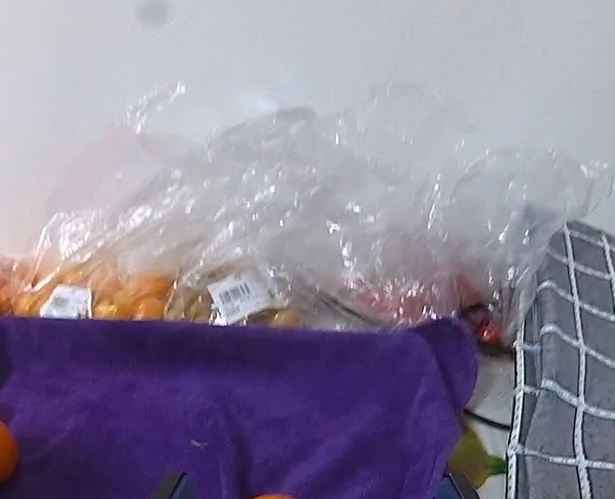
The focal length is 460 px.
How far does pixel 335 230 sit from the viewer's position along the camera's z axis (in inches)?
14.22

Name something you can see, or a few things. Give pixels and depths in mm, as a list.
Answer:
- towel (232, 392): 273 mm

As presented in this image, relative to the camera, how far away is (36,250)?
15.69 inches

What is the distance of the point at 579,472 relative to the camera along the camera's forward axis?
17.9 cm

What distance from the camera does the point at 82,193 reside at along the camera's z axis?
41.7cm

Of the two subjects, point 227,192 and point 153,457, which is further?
point 227,192

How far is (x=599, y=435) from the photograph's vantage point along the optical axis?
0.666ft

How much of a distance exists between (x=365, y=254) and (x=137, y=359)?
18.4 cm

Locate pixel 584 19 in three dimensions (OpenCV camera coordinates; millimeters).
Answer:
(278, -264, 374)

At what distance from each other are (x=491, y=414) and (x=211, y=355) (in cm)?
18.5

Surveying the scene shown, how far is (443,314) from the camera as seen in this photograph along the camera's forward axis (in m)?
0.302

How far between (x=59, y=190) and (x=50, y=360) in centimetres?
20.5

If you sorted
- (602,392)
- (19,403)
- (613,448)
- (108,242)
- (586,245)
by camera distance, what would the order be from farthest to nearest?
(108,242), (586,245), (19,403), (602,392), (613,448)

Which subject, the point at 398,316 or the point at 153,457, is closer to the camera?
the point at 153,457

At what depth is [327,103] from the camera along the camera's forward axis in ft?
1.370

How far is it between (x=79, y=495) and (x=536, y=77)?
0.507 metres

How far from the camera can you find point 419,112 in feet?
0.876

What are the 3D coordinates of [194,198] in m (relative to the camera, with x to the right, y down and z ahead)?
(-0.100, -0.048, 0.401)
